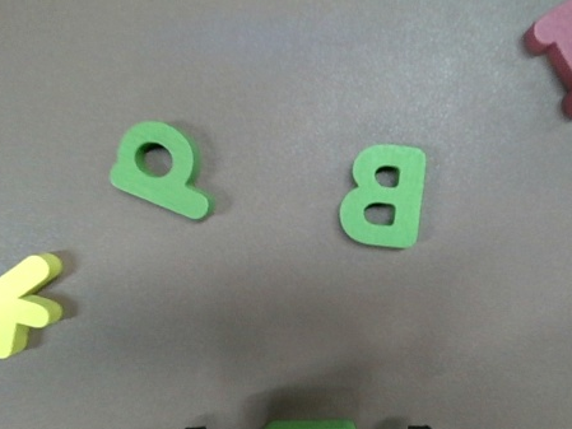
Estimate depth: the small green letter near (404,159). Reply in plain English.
Roughly 6 inches from the viewpoint.
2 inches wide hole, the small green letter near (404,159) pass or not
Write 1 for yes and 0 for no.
1
